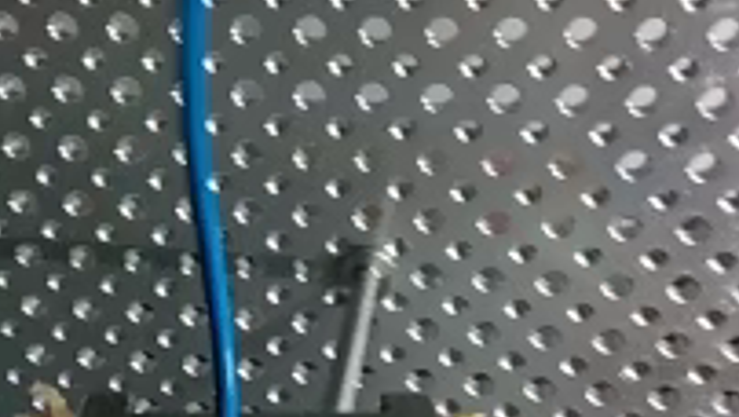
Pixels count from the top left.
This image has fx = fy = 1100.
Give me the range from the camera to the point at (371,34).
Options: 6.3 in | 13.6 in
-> 13.6 in
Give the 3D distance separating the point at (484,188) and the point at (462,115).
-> 1.0 in
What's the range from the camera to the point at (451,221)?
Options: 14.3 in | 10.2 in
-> 14.3 in
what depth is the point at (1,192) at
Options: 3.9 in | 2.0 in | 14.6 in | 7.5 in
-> 14.6 in
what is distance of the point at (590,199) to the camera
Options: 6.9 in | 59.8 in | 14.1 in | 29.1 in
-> 14.1 in
